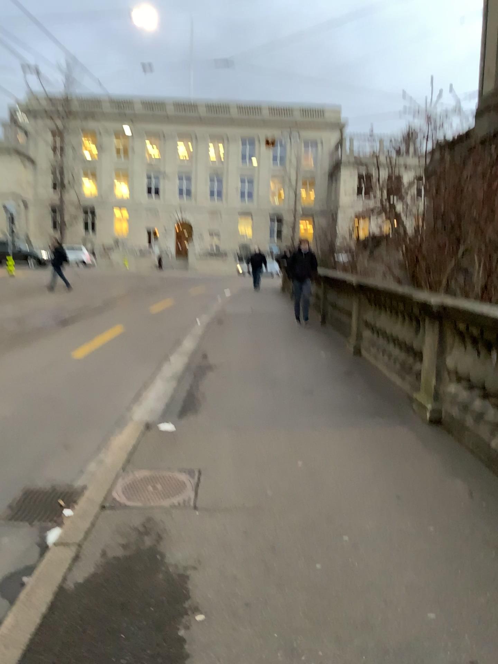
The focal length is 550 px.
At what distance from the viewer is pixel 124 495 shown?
333 centimetres

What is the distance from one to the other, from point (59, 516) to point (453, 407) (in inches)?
123

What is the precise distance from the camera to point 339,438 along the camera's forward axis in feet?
14.4

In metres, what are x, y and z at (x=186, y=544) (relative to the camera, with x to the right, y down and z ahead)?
(-0.31, 1.12, 2.78)

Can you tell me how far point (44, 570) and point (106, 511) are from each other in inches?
25.3

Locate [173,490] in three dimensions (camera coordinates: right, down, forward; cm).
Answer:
(-46, 102, 339)

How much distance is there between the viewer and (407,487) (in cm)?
347

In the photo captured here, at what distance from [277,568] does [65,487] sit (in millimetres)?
1789

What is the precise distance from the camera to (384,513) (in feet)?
10.3

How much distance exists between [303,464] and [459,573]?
1.43 meters

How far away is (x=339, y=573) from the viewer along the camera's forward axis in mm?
2545

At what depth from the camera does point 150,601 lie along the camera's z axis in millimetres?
2316

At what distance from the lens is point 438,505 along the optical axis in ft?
10.6

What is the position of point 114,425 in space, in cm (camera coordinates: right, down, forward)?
(-121, 91, 498)

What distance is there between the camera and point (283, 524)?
3000 mm

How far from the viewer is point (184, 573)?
99.6 inches

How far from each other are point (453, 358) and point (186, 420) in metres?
2.34
